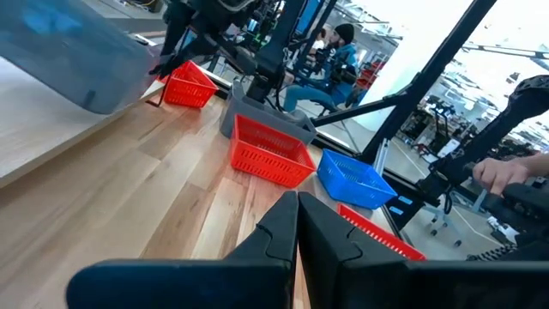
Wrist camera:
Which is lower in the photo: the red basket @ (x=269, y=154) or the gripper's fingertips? the gripper's fingertips
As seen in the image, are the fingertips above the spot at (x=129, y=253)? yes
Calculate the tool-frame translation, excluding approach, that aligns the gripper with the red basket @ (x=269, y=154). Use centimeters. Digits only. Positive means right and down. [-2.2, 9.6]
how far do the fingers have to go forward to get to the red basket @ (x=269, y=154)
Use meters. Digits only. 0.332
